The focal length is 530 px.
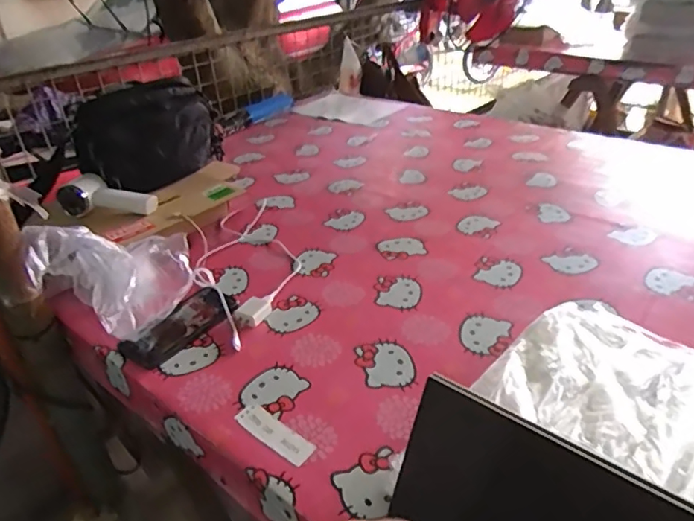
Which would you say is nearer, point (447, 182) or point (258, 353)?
point (258, 353)

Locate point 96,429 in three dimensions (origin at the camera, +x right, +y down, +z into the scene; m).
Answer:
(-0.423, 0.285, 0.903)

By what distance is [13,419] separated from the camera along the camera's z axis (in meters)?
1.336

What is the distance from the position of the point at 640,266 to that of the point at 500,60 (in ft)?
5.934

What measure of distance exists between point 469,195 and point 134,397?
72.7cm

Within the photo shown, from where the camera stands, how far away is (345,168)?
1.243 metres

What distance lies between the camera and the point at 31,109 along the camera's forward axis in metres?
1.519

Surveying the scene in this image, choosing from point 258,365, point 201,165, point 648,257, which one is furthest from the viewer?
point 201,165

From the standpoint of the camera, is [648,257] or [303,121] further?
[303,121]

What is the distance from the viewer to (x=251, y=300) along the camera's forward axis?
2.563 feet

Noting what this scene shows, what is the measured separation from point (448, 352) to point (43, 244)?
0.564 meters

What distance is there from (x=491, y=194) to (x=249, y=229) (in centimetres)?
48.6

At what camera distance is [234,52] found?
156.3 cm

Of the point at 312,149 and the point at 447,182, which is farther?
the point at 312,149

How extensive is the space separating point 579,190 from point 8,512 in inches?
61.91

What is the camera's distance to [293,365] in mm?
688

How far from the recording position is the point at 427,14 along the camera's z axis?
2.026 metres

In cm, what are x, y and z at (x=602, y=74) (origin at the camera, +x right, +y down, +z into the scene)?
(98.6, -71.9, 206.3)

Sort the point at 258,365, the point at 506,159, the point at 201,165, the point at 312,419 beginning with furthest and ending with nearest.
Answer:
the point at 506,159, the point at 201,165, the point at 258,365, the point at 312,419

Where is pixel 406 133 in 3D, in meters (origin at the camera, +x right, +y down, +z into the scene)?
(0.160, -0.339, 1.429)

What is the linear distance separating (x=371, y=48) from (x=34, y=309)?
1.517 meters

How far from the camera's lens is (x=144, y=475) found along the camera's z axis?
1.212 metres

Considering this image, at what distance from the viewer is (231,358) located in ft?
2.319
